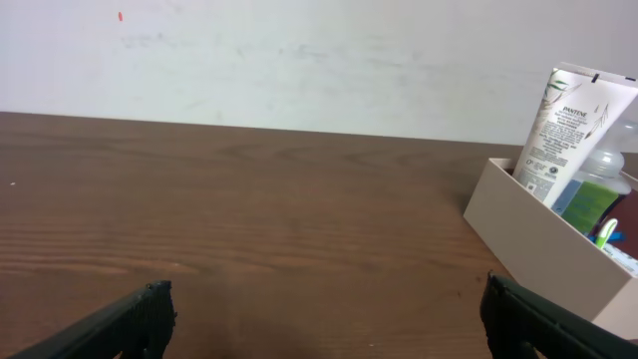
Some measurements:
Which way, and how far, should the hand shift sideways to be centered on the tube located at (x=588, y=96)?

right by 26.3 cm

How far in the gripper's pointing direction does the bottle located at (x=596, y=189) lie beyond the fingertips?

approx. 25.2 cm

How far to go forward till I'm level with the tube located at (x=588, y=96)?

approx. 24.9 cm

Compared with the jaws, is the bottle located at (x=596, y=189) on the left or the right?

right

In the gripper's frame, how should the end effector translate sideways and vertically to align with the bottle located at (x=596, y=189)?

right by 31.3 cm, then down by 9.8 cm

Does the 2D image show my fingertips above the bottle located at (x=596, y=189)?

no

